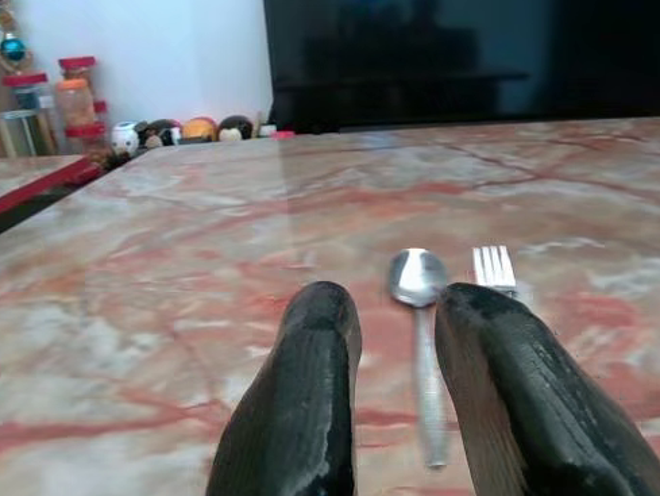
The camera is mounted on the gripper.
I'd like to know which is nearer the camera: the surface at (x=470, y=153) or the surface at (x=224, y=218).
surface at (x=224, y=218)
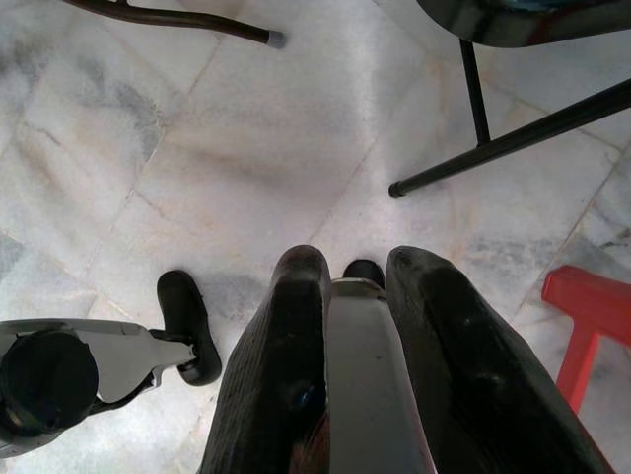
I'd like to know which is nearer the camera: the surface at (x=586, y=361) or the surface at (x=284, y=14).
surface at (x=586, y=361)
